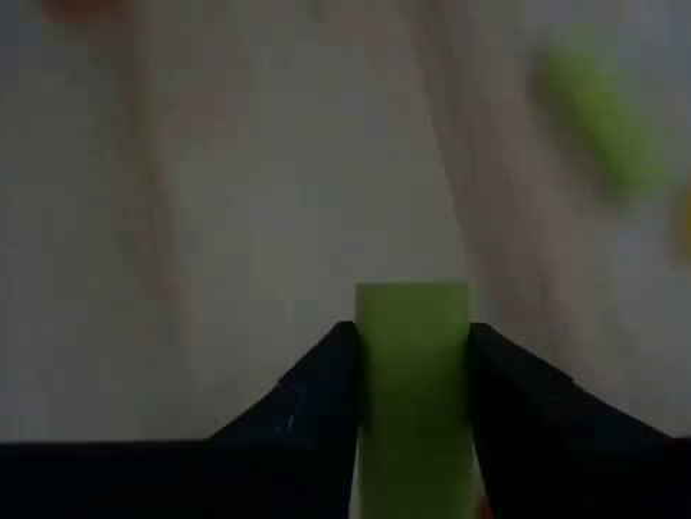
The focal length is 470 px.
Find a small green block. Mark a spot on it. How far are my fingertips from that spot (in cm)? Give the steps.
Where the fingertips would meet: pixel (413, 341), depth ≈ 10.9 cm
Small green block: pixel (413, 361), depth ≈ 9.3 cm
Forward = object depth − fingertip depth = 9.3 − 10.9 = -1.6 cm
Right of the fingertips ≈ -0.1 cm
Down from the fingertips ≈ 0.1 cm
Distance = √(forward² + right² + down²) = √((-1.6)² + (-0.1)² + 0.1²) = 1.6 cm
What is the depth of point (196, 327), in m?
0.172
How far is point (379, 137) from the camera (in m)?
0.203
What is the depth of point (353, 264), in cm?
18.5
